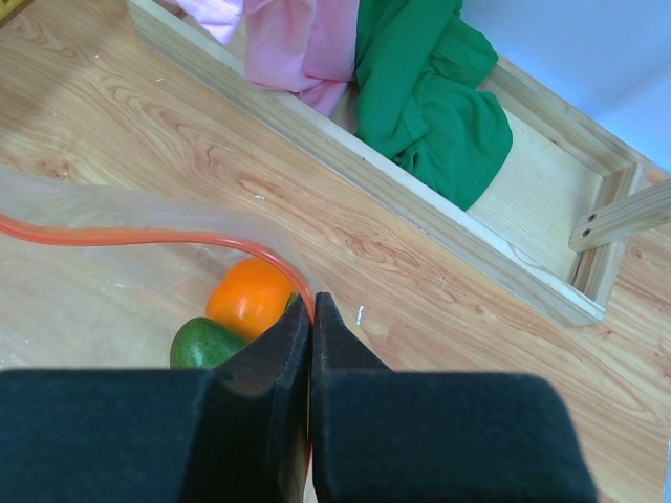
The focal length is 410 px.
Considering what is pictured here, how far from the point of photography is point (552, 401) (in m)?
0.033

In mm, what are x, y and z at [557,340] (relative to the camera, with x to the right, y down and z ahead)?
(249, 101, 449)

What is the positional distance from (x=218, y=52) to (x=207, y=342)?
28.2cm

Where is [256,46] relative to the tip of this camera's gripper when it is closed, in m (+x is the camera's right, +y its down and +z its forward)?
(-0.052, -0.176, 0.164)

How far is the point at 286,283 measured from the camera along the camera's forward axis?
0.318 metres

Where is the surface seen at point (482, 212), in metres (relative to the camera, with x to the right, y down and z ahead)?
(0.173, -0.042, 0.468)

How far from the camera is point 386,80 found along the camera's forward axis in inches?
16.01

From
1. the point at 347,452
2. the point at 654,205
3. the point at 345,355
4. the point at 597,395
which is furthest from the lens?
the point at 597,395

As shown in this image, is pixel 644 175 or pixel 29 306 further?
pixel 644 175

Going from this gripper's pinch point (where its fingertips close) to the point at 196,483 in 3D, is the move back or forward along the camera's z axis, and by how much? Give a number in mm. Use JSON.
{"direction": "back", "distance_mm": 117}

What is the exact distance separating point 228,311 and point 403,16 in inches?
13.49

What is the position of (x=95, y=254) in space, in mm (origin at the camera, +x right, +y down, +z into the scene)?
(-209, 5, 358)

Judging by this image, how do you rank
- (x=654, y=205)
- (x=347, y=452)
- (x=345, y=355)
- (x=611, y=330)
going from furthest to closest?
1. (x=611, y=330)
2. (x=654, y=205)
3. (x=345, y=355)
4. (x=347, y=452)

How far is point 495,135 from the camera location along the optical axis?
0.485 meters

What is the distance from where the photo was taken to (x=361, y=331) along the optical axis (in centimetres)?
39.7

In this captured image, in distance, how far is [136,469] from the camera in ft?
0.094

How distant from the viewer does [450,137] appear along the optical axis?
1.442 feet

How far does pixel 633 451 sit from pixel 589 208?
0.917ft

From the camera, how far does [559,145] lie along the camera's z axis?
527 millimetres

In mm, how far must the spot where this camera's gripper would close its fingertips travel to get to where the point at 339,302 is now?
253

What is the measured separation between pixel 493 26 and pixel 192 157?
0.427 metres

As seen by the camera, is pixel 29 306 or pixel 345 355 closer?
pixel 345 355

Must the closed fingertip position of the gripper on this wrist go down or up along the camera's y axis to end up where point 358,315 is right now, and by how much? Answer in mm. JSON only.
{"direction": "down", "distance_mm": 46}

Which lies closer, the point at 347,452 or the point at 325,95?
the point at 347,452

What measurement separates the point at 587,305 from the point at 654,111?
0.320m

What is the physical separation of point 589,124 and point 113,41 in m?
0.552

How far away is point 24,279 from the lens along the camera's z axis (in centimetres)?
33.8
